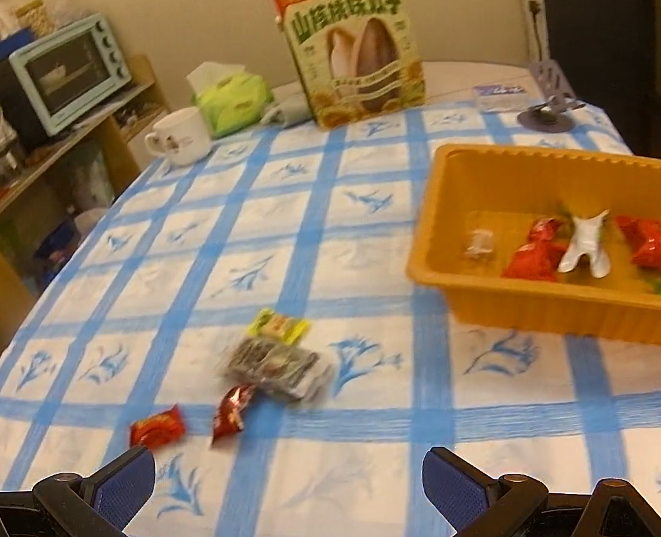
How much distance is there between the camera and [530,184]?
1.373ft

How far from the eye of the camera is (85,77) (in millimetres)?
1233

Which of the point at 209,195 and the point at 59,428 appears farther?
the point at 209,195

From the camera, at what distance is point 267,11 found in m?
1.249

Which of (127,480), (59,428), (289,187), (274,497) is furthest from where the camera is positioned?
(289,187)

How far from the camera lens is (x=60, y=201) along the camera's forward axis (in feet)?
4.645

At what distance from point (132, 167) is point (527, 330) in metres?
1.322

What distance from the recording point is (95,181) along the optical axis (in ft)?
4.272

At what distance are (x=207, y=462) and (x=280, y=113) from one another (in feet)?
1.987

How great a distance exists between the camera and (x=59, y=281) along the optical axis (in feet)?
1.832

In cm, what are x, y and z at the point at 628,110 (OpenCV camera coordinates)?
(73.5, -42.0, 90.0)

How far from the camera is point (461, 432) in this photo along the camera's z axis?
271mm

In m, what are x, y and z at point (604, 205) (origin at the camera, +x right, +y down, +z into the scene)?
(0.275, -0.074, 0.396)

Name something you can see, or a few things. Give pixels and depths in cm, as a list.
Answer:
- dark red packet [233,412]: 30.2 cm
- yellow-green candy [281,323]: 37.0 cm
- grey-black packet [278,364]: 32.2 cm
- red candy [156,425]: 30.5 cm
- orange tray [576,302]: 27.5 cm

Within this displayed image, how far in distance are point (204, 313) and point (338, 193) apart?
0.217 metres

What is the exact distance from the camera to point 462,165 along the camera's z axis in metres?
0.435

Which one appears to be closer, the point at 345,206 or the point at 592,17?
the point at 345,206

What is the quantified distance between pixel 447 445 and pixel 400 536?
0.221 feet
